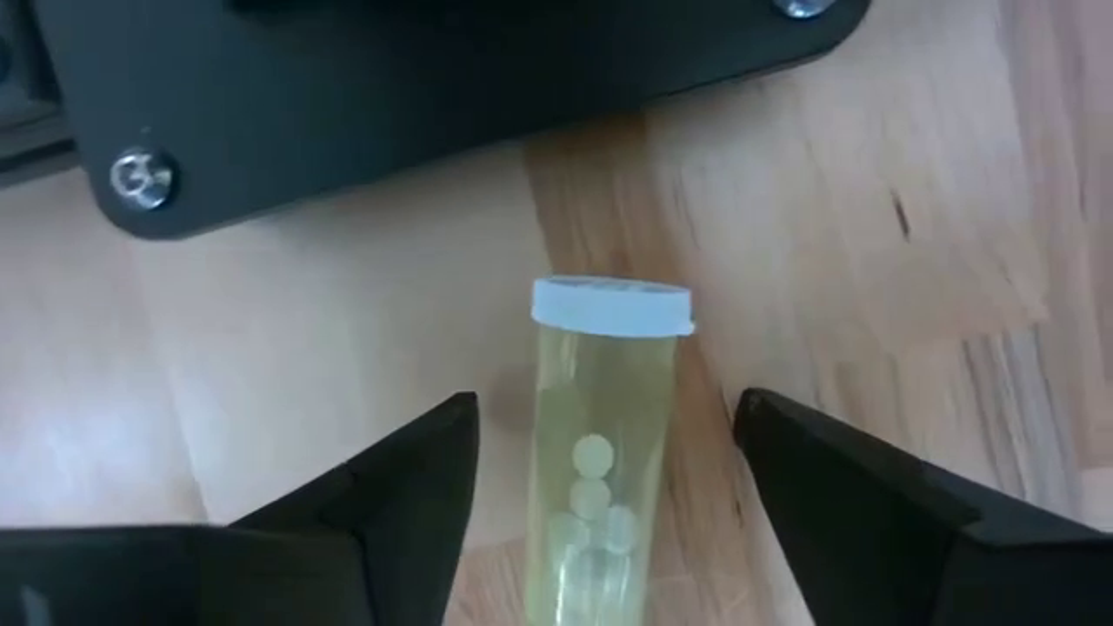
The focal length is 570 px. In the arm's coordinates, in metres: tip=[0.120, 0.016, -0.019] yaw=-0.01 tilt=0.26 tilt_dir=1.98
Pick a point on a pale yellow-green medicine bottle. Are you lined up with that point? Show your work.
Pale yellow-green medicine bottle: pixel (613, 320)
Spot straight below the gripper: (614, 416)
Offset right in the picture: about 0.000 m
Offset up in the picture: about 0.021 m
Picture right, in the arm's axes = (cos(yaw), sin(yaw)) = (cos(-0.01), sin(-0.01)) = (1.000, -0.010)
Picture up, in the arm's axes = (-sin(yaw), cos(yaw)) = (0.010, 1.000)
Move = offset right * picture right + offset up * picture up = 0.000 * (1.000, -0.010) + 0.021 * (0.010, 1.000) = (0.000, 0.021) m
Goal = tip + move = (0.120, 0.016) + (0.000, 0.021) = (0.120, 0.037) m
Length of the move = sqrt(0.000^2 + 0.021^2) = 0.021 m
Lined up (within 0.02 m)? 0.021 >= 0.02, so no
